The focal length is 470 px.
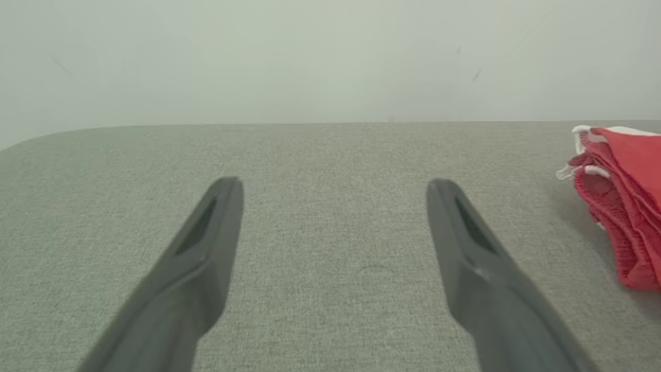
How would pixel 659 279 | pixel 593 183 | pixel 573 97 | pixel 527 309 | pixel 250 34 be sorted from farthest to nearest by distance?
pixel 573 97
pixel 250 34
pixel 593 183
pixel 659 279
pixel 527 309

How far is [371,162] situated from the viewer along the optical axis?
39.5 centimetres

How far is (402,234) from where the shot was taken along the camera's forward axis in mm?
309

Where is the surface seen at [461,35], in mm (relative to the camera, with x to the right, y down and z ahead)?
(178, -205, 617)

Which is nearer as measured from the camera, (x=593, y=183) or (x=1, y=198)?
(x=593, y=183)

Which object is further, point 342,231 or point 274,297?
point 342,231

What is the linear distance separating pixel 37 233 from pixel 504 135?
16.01 inches

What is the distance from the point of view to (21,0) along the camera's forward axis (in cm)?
55.8

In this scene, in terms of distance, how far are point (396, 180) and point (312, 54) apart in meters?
0.314

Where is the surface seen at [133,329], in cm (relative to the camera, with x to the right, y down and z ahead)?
(-3.0, 2.2, 7.0)

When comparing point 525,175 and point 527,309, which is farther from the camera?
point 525,175

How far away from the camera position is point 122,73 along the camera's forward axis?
615mm

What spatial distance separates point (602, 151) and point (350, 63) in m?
0.388

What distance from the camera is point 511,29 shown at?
617 millimetres

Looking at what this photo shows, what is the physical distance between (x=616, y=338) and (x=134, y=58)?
60.3 cm

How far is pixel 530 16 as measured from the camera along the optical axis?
0.609 meters

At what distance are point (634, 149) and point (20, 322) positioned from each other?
390 mm

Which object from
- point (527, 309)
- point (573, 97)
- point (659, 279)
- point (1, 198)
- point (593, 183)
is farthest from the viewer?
point (573, 97)

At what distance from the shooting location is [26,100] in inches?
24.65

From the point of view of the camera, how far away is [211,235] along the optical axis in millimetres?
89

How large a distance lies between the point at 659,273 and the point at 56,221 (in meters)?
0.386

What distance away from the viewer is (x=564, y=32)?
62.3 cm

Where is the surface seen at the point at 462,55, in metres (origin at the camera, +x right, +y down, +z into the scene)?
(0.183, -0.181, 0.631)
